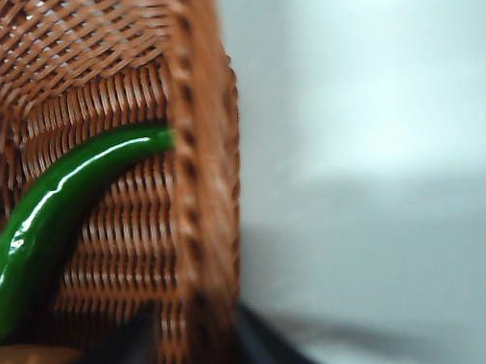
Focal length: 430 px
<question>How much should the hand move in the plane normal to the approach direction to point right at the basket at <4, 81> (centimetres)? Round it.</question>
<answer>Left 10 centimetres and up 6 centimetres</answer>
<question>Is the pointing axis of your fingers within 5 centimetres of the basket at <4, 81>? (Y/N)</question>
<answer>N</answer>
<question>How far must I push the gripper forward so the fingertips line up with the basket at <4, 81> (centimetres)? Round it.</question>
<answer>Around 14 centimetres</answer>
